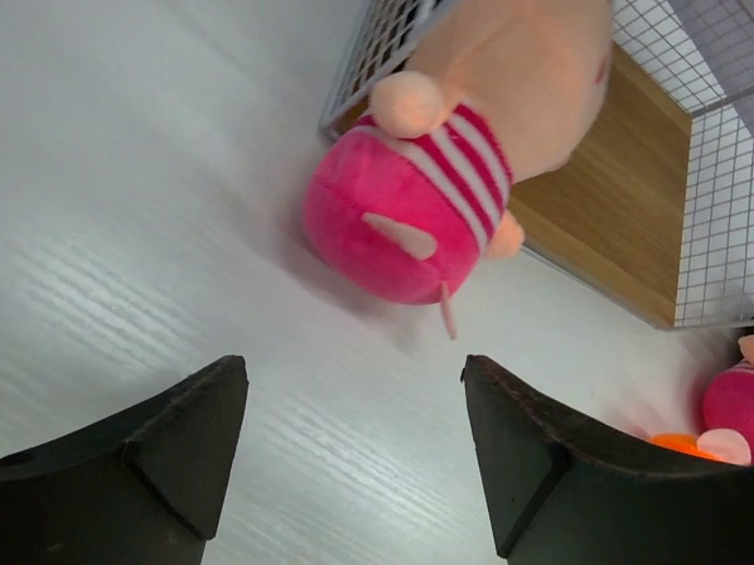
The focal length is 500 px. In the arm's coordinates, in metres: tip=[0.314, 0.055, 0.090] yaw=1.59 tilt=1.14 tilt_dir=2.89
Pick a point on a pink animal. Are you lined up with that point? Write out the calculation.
Pink animal: at (492, 104)
Spot straight below the gripper: (267, 374)
Error right in the picture ≈ 0.058 m
Error up in the picture ≈ 0.101 m
Picture right, in the arm's axes = (cos(yaw), sin(yaw)) = (cos(1.59), sin(1.59)) = (-0.019, 1.000)
Picture up, in the arm's axes = (-sin(yaw), cos(yaw)) = (-1.000, -0.019)
Move = error right × picture right + error up × picture up = 0.058 × (-0.019, 1.000) + 0.101 × (-1.000, -0.019) = (-0.102, 0.056) m
Target = tip + move = (0.314, 0.055) + (-0.102, 0.056) = (0.212, 0.111) m
Distance to move = √((-0.102)² + 0.056²) = 0.116 m
Lined up (within 0.02 m)? 0.116 ≥ 0.02, so no
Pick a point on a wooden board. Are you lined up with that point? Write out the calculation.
Wooden board: at (604, 217)
Spot straight below the gripper: (267, 374)
Error right in the picture ≈ 0.226 m
Error up in the picture ≈ 0.109 m
Picture right, in the arm's axes = (cos(yaw), sin(yaw)) = (cos(1.59), sin(1.59)) = (-0.019, 1.000)
Picture up, in the arm's axes = (-sin(yaw), cos(yaw)) = (-1.000, -0.019)
Move = error right × picture right + error up × picture up = 0.226 × (-0.019, 1.000) + 0.109 × (-1.000, -0.019) = (-0.113, 0.224) m
Target = tip + move = (0.314, 0.055) + (-0.113, 0.224) = (0.201, 0.279) m
Distance to move = √((-0.113)² + 0.224²) = 0.251 m
Lined up (within 0.02 m)? 0.251 ≥ 0.02, so no
